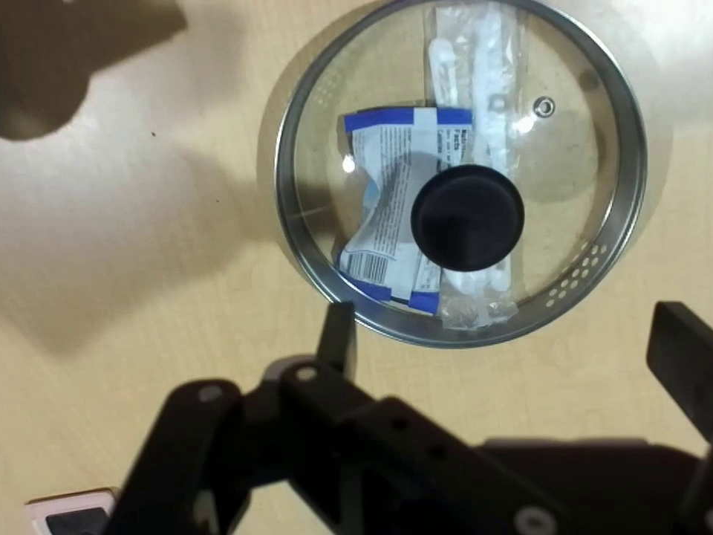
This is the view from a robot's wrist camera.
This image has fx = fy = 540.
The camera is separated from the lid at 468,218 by 0.252m.
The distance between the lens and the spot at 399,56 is 0.306m.
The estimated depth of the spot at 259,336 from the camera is 0.391m.
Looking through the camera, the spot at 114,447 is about 0.445m away.
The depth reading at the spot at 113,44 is 0.320m.
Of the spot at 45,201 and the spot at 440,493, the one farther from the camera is the spot at 45,201.
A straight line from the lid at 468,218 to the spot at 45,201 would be 0.272m long.
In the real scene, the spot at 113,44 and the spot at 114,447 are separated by 0.299m, point to point.
